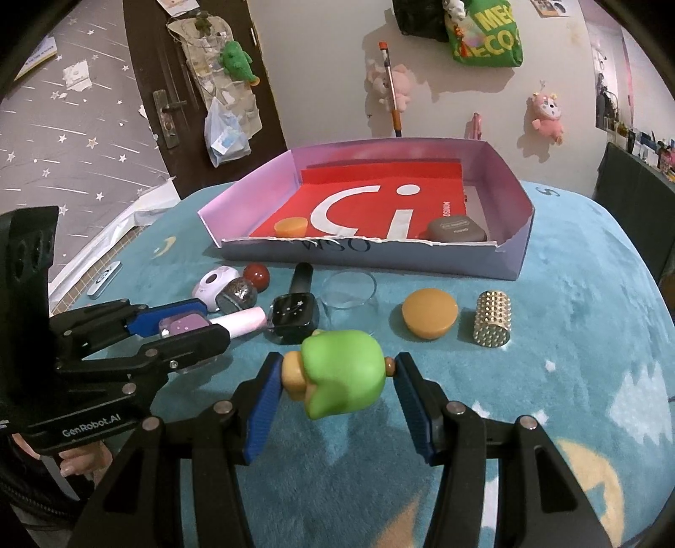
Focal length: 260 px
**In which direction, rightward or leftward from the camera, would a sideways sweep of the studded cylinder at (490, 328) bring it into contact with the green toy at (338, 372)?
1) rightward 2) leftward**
2

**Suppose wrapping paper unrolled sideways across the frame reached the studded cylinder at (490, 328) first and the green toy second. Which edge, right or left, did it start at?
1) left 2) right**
2

